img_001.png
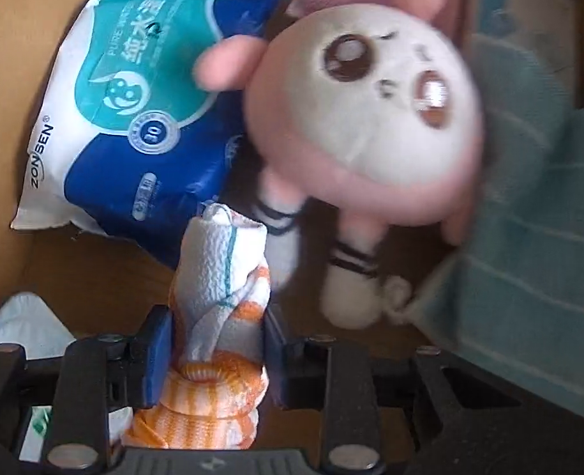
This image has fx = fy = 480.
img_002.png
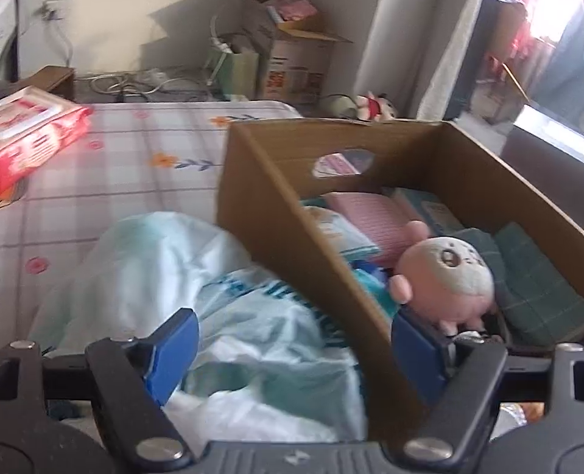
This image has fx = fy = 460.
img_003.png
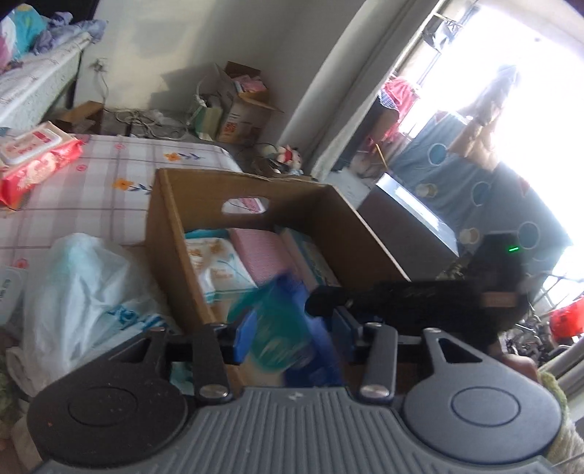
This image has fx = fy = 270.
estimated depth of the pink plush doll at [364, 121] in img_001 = 5.9 inches
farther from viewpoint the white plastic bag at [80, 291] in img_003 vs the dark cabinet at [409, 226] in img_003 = the dark cabinet
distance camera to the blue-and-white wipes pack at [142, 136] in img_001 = 7.2 inches
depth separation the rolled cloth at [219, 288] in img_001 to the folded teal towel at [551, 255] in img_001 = 2.0 inches
